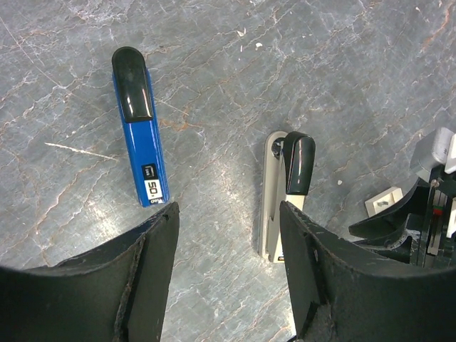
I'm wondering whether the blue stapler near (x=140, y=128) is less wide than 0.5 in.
no
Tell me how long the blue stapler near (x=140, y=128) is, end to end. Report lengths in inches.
5.6
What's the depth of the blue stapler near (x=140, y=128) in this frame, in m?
0.251
